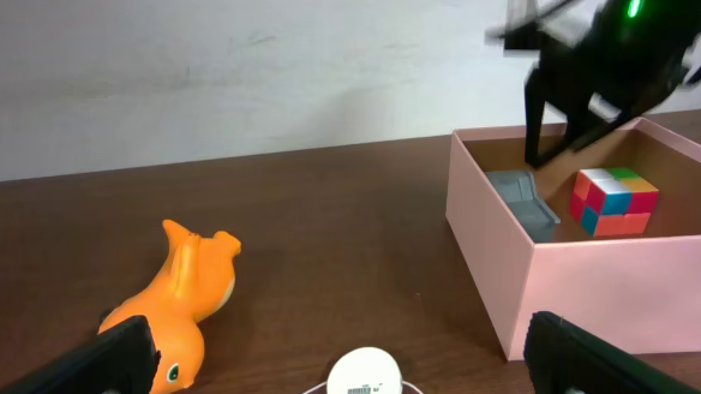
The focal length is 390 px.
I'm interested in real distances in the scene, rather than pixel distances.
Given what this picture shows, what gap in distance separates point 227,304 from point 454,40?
473 millimetres

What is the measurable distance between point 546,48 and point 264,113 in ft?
1.292

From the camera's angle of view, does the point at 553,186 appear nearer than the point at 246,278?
No

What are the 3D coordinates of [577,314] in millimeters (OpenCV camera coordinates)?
(146, 75, 250)

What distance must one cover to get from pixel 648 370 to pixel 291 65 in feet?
1.824

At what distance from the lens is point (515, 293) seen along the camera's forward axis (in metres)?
0.257

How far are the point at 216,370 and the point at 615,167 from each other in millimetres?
423

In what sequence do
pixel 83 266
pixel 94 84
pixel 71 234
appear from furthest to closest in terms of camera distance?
pixel 94 84, pixel 71 234, pixel 83 266

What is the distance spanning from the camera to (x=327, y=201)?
18.88 inches

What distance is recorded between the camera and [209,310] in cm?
29.9

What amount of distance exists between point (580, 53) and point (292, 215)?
1.046 feet

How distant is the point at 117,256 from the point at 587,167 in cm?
50.1

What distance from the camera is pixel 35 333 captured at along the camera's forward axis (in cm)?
31.9

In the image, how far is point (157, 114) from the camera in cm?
56.7

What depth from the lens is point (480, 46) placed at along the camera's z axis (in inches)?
22.72

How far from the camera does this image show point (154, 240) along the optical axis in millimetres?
428

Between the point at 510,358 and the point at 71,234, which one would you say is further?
the point at 71,234

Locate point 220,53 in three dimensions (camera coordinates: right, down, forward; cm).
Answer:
(-18.2, -20.0, 53.9)

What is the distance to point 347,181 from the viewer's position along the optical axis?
52.0 cm

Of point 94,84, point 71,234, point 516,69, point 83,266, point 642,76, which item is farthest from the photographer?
point 516,69

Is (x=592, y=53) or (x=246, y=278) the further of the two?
(x=246, y=278)

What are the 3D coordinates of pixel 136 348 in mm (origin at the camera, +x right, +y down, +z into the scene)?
(-48, 34, 86)

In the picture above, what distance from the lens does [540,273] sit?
0.232 metres
